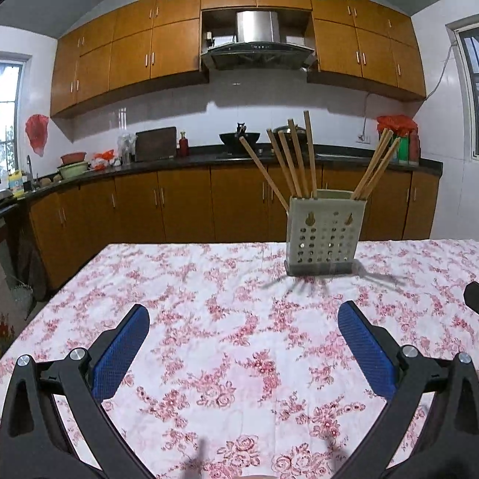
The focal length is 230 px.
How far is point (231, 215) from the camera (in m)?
1.58
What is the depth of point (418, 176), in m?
1.39
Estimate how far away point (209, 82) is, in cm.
169.2
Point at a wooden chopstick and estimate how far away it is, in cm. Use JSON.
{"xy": [313, 167], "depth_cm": 30.7}
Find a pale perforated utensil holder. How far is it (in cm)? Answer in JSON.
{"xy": [325, 223], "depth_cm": 36.0}
